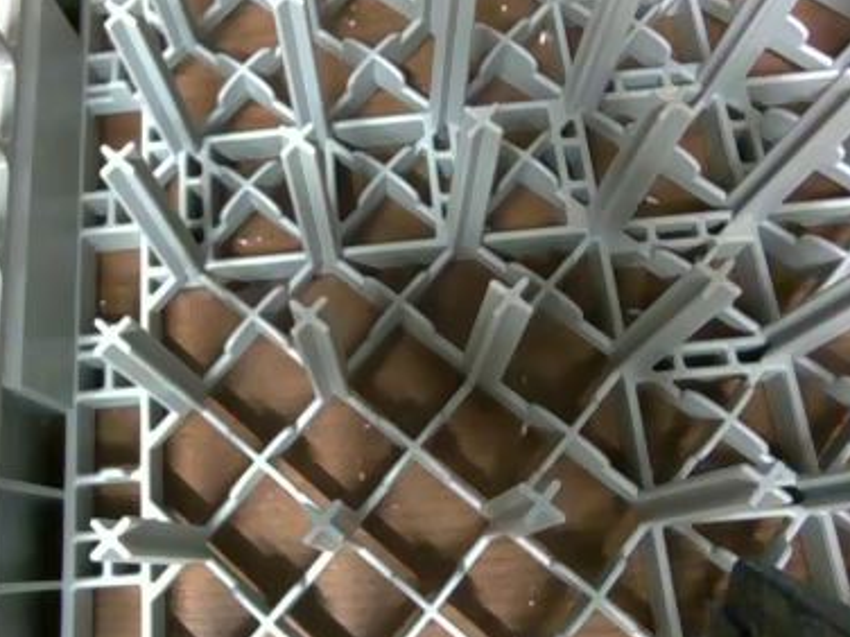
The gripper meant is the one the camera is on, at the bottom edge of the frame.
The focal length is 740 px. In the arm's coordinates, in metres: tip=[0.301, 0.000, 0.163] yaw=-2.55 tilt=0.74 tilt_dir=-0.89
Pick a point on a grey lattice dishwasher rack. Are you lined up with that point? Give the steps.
Grey lattice dishwasher rack: at (371, 317)
Where the gripper would land if it went straight down: (382, 608)
Gap right in the image ≈ -0.003 m
Gap up in the image ≈ 0.107 m
Image right, in the arm's axes = (cos(yaw), sin(yaw)) = (cos(-2.55), sin(-2.55)) = (-0.830, -0.558)
Image up, in the arm's axes = (-sin(yaw), cos(yaw)) = (0.558, -0.830)
Move = gap right · image right + gap up · image up = -0.003 · (-0.830, -0.558) + 0.107 · (0.558, -0.830) = (0.062, -0.087) m
Target = tip + move = (0.301, 0.000) + (0.062, -0.087) = (0.363, -0.087) m
Length of the move = √(0.062² + (-0.087)²) = 0.107 m
Lined up (within 0.02 m)? 0.107 ≥ 0.02, so no
